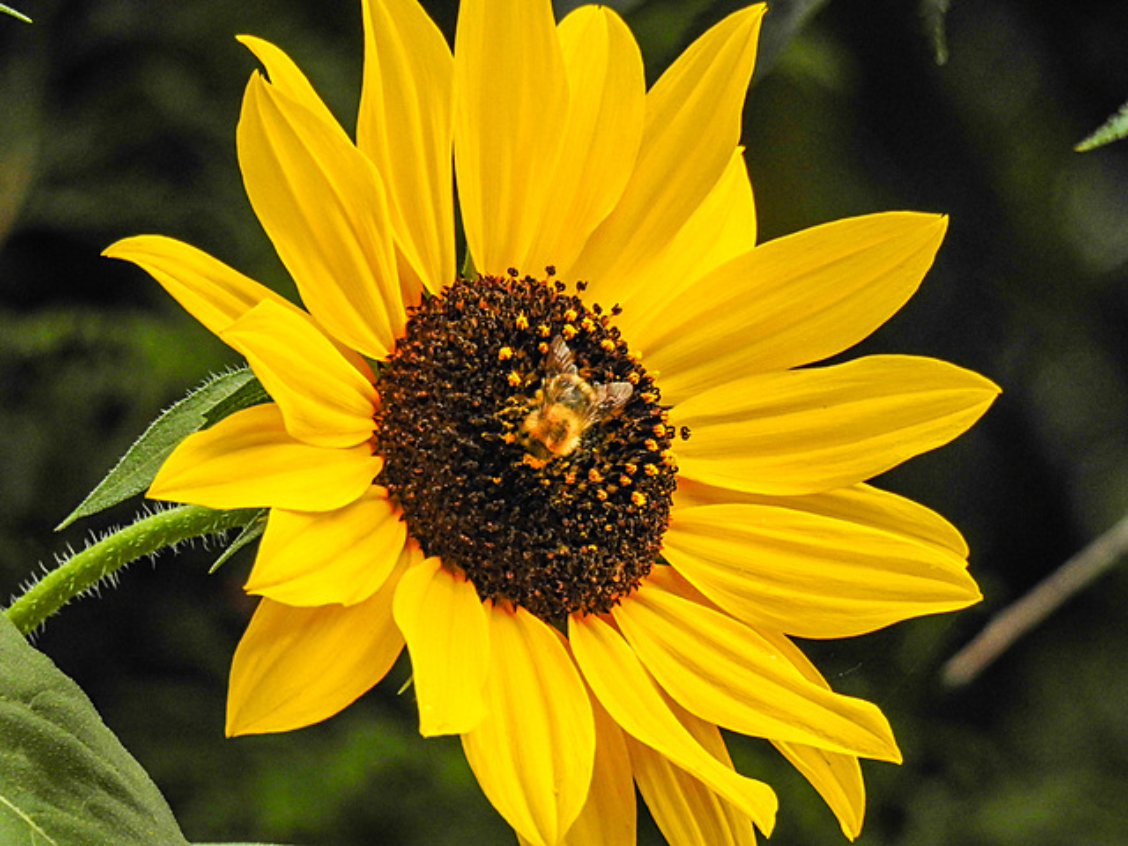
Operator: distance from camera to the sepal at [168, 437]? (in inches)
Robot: Depth: 12.1 in.
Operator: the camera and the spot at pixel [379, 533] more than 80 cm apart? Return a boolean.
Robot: False
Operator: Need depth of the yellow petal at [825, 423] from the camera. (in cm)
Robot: 35.1 cm.
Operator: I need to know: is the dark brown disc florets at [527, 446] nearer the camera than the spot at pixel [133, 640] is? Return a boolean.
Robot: True
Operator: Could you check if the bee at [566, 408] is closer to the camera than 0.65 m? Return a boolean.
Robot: True
